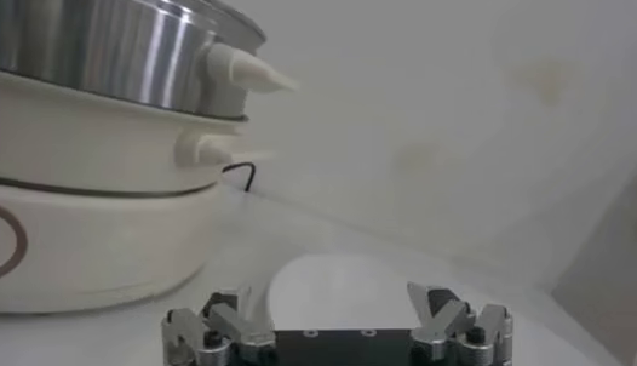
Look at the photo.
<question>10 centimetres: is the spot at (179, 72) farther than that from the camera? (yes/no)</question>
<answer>Yes</answer>
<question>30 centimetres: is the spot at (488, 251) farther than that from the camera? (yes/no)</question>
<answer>Yes</answer>
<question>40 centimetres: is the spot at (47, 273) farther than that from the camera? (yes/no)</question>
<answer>No</answer>
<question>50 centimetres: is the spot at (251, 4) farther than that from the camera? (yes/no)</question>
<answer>Yes</answer>
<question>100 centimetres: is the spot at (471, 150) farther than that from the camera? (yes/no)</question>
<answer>No</answer>
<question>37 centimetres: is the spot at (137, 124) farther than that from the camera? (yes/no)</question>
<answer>No</answer>
